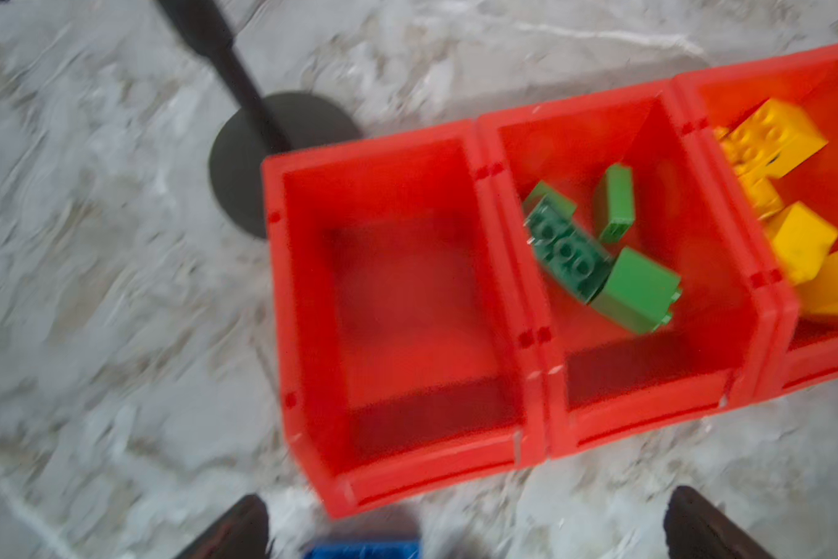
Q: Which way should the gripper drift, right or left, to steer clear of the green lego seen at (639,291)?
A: left
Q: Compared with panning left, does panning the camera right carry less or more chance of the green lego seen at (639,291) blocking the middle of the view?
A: more
